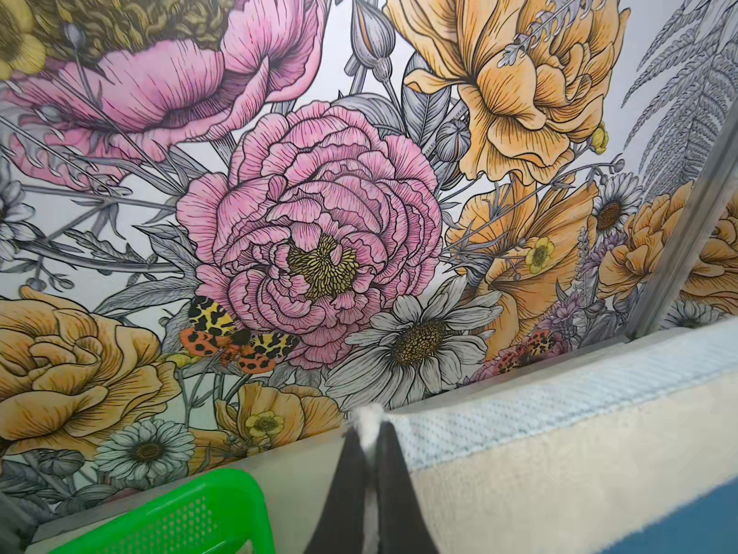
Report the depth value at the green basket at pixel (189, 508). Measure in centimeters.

It's about 40 centimetres away.

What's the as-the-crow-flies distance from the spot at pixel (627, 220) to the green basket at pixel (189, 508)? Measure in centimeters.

They're about 81 centimetres apart.

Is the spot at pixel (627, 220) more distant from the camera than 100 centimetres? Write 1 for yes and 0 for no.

0

